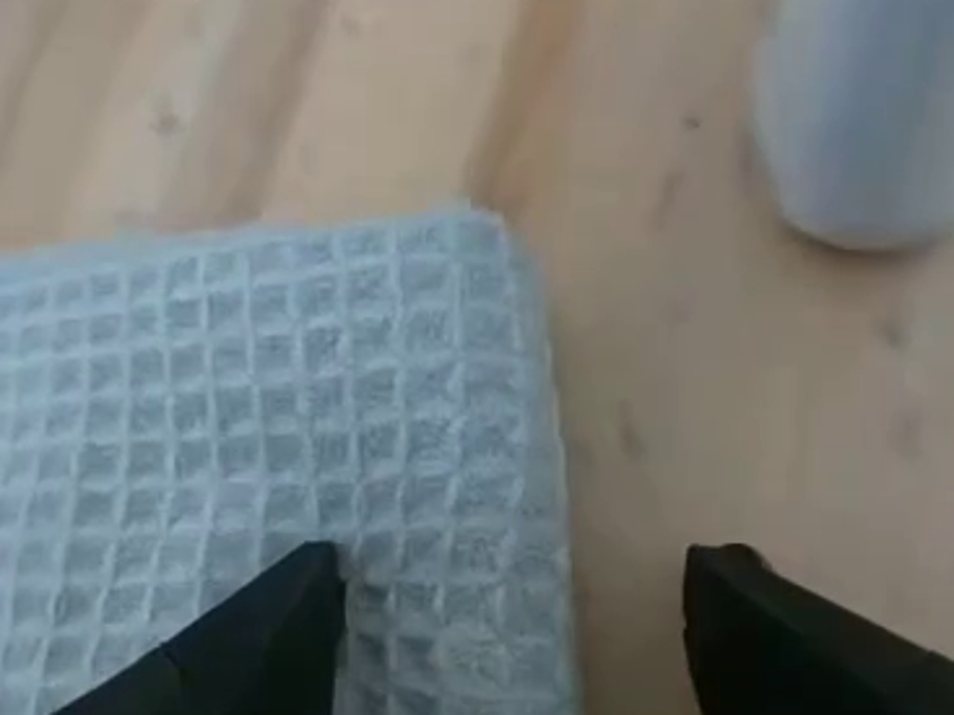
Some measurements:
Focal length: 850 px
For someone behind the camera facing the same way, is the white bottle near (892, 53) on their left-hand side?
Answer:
No.
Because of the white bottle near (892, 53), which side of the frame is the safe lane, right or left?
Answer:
Left.
